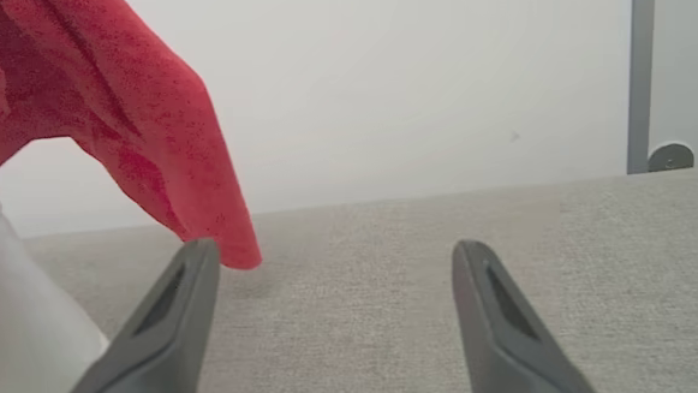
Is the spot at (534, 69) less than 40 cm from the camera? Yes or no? no
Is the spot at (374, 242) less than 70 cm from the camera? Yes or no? yes
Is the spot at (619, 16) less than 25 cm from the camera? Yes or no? no
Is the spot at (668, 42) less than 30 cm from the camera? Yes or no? no
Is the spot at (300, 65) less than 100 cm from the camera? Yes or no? yes
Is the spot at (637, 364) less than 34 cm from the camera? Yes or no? yes
